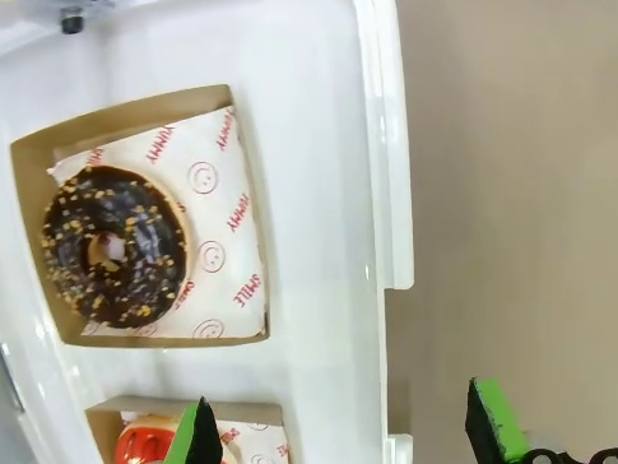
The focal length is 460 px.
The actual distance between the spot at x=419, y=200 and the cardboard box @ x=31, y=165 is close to 22.7 cm.
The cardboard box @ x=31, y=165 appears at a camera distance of 24.2 cm.
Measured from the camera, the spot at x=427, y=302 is 25.8 cm away.
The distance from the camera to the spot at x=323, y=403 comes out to 27.7 cm.
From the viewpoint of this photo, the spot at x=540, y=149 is 22.7 cm away.
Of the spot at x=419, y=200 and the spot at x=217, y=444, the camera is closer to the spot at x=217, y=444.
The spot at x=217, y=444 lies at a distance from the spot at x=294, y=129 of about 16.0 cm.
